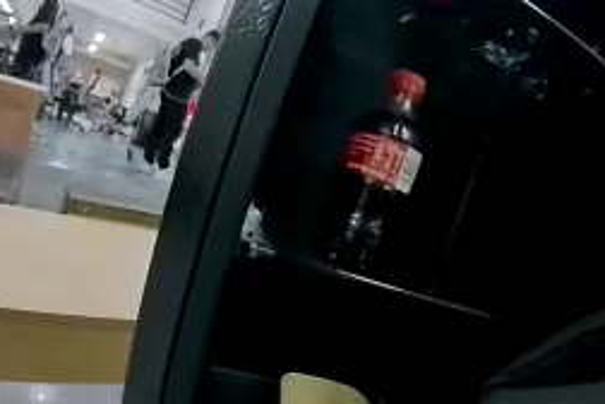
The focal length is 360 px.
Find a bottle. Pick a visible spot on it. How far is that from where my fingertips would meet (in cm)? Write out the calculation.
Where the fingertips would meet: pixel (359, 397), depth ≈ 11.0 cm
Bottle: pixel (380, 159), depth ≈ 25.0 cm
Forward = object depth − fingertip depth = 25.0 − 11.0 = 14.0 cm
Right of the fingertips ≈ 2.4 cm
Down from the fingertips ≈ -10.3 cm
Straight-line distance = √(forward² + right² + down²) = √(14.0² + 2.4² + (-10.3)²) = 17.5 cm
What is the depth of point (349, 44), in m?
0.26
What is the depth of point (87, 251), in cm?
64.7
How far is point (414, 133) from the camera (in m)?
0.26
